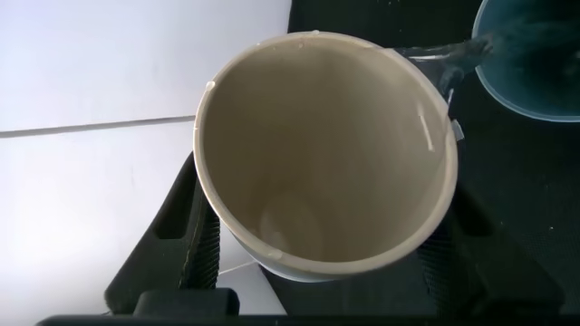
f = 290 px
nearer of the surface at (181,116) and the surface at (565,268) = surface at (565,268)
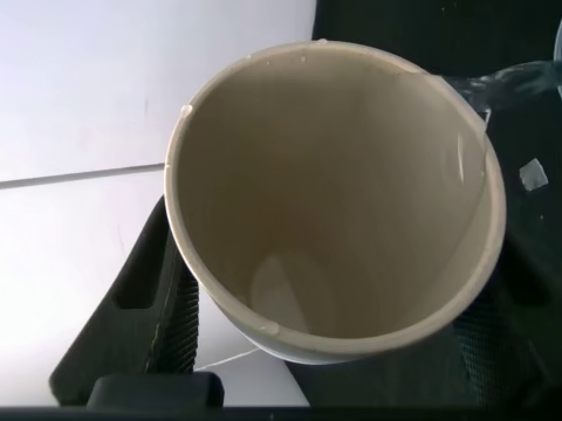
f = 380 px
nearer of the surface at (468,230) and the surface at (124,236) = surface at (468,230)
